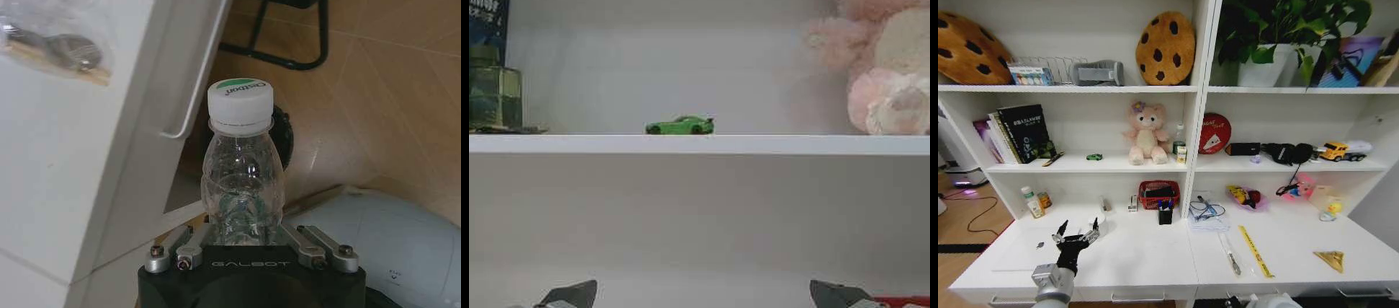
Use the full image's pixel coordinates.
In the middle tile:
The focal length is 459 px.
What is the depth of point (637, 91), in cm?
68.7
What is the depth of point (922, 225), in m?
0.660
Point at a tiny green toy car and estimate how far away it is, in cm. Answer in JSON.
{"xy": [682, 124], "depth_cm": 53.8}
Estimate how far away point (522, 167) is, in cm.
72.0
